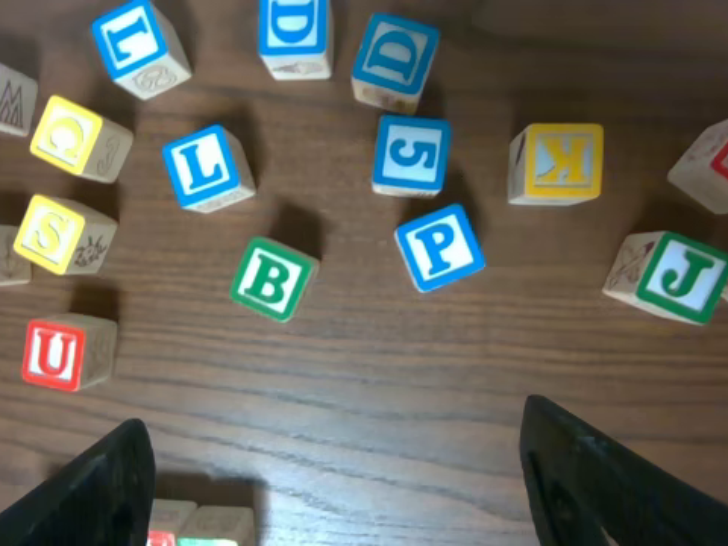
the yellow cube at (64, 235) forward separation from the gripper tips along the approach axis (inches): 5.7
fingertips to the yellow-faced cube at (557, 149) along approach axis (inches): 5.3
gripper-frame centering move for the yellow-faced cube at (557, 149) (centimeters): right by 9.7 / up by 3.3
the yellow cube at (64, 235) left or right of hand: left
